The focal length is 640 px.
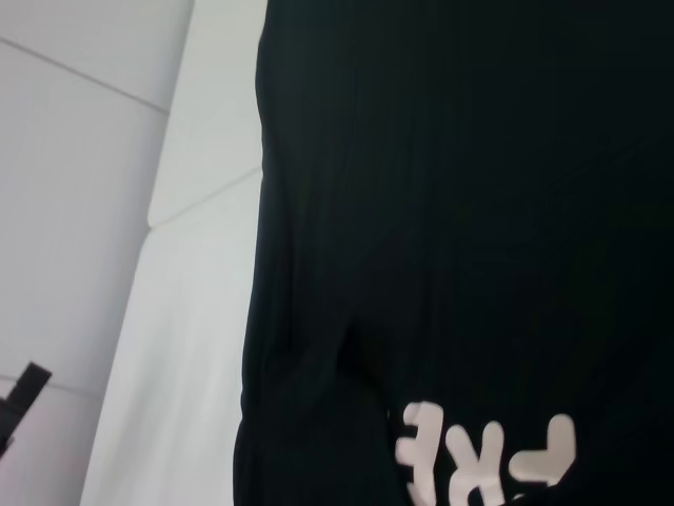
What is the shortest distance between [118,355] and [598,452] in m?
0.614

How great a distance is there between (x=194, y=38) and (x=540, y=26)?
63.7 cm

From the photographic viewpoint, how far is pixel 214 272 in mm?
606

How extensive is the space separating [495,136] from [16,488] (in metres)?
0.680

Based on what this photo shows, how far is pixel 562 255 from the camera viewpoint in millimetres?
298

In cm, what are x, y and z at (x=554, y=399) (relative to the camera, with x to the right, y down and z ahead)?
(9.2, 6.3, 27.9)

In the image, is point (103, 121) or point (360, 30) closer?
point (360, 30)

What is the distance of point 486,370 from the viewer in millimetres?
313

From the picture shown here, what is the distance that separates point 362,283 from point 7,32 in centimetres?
64.4

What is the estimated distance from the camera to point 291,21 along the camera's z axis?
2.033 feet

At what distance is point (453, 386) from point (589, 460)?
0.082 meters

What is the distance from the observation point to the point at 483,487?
294mm

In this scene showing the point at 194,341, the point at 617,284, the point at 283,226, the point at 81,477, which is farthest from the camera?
the point at 81,477

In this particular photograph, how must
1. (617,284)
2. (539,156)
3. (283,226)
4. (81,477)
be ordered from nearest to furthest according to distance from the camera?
(617,284) → (539,156) → (283,226) → (81,477)

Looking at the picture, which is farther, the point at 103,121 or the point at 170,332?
the point at 103,121

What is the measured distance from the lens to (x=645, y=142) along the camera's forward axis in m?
0.283

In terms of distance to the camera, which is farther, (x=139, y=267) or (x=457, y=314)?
(x=139, y=267)

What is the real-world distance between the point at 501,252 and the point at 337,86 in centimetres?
24.6

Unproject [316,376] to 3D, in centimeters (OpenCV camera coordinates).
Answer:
(-1.7, 7.9, 41.6)

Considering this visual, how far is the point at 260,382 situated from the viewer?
0.469 meters

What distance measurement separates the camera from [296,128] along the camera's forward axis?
548mm

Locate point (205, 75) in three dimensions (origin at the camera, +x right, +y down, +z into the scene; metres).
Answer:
(-0.171, -0.224, 0.800)

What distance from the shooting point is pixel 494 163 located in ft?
1.154
